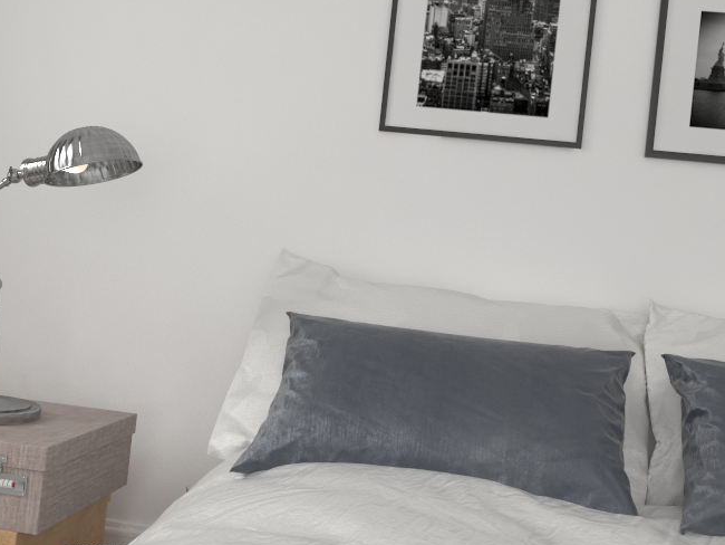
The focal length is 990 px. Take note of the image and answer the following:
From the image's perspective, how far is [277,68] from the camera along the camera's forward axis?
8.99ft

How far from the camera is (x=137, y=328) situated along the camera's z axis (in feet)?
9.17

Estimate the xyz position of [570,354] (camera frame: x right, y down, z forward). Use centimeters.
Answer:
(46, 18, 218)

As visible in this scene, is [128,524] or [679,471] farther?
[128,524]

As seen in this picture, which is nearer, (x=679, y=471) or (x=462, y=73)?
(x=679, y=471)

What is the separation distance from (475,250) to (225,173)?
727 mm

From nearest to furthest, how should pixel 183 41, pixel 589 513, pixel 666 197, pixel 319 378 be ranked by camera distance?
pixel 589 513
pixel 319 378
pixel 666 197
pixel 183 41

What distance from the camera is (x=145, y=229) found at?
279 cm

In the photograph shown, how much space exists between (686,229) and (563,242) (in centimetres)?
32

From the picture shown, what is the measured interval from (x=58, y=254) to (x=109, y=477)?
0.71 metres

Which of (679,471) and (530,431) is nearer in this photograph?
(530,431)

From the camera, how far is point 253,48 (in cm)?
275

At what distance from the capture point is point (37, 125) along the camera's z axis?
9.32ft

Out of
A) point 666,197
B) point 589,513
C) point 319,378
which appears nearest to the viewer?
point 589,513

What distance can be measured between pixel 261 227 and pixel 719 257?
1230 millimetres

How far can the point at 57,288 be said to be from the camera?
283 centimetres

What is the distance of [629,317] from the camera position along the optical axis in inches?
99.0

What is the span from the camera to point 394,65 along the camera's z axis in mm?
2688

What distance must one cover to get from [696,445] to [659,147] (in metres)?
0.89

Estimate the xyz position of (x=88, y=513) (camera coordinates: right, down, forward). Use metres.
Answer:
(-0.67, 0.59, 2.45)

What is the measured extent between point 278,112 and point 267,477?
3.72 ft

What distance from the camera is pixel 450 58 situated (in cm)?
267

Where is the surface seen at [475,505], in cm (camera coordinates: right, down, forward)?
(21, 43, 184)
